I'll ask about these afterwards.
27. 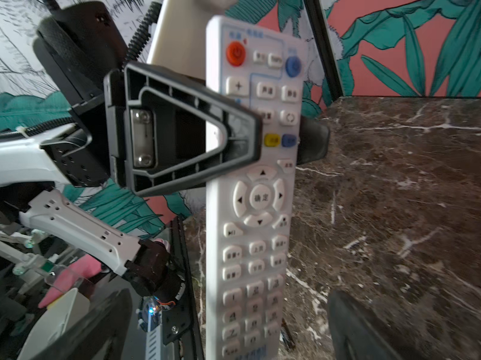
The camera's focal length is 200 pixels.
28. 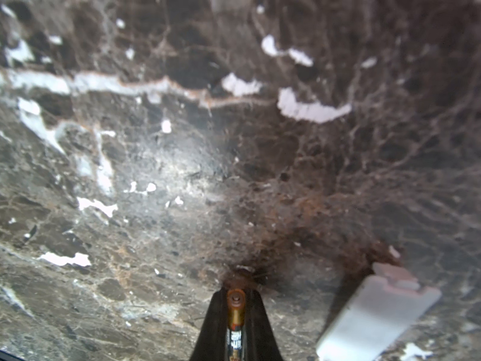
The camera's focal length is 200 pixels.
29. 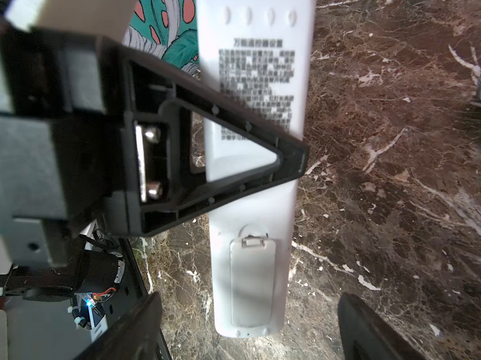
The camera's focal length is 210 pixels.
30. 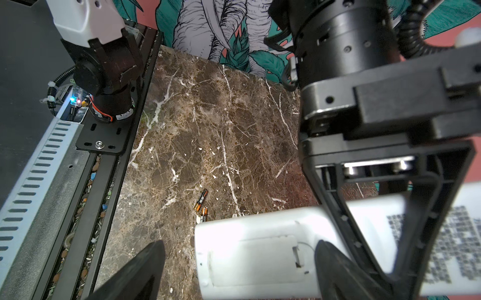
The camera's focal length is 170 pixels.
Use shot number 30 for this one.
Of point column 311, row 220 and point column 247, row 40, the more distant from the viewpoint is point column 247, row 40.
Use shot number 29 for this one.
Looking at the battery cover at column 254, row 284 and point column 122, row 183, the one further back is the battery cover at column 254, row 284.
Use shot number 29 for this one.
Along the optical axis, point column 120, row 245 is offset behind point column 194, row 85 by 33.8 cm.
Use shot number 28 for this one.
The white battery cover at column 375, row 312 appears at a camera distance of 7.7 cm.
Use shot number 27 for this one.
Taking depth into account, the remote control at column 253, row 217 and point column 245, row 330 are 5.4 cm apart.
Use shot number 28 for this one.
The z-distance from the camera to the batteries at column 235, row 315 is 8.6 cm.
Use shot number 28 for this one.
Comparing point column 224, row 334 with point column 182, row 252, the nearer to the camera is point column 224, row 334.
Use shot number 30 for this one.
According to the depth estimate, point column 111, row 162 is 30.4 cm from the camera.
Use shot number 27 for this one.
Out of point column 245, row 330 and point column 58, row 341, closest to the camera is point column 58, row 341.
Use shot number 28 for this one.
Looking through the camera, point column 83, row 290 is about 11.1 cm away.
